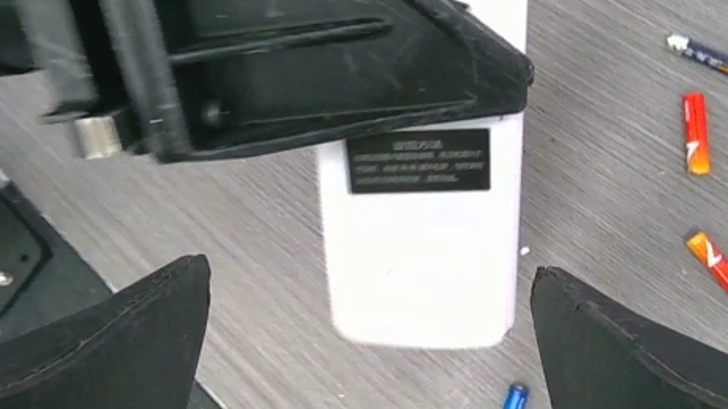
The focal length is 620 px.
Check: the dark battery lies to the left of the end effector? (Y/N) N
Report the distance the dark battery lies ahead of the fingertips along the gripper's heading. Answer in a sentence. Projected onto the approach axis, the distance from the fingertips to the dark battery comes to 0.182 m.
